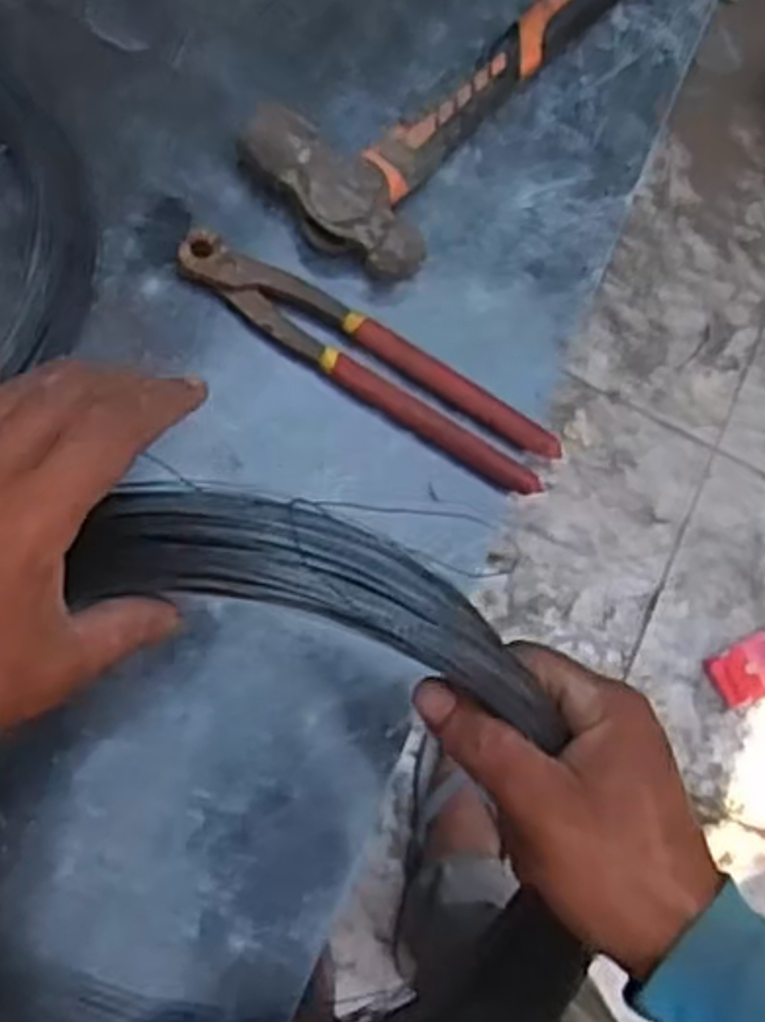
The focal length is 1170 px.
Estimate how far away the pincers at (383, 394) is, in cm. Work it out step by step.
Edge pixels: (177, 253), (543, 483)
Physical size ≈ 22.4 cm
Size in the image = √((543 − 177)² + (483 − 253)²) = 432 px
Depth = focal length × physical size / size in the image = 1170 × 22.4 / 432 = 60.7 cm
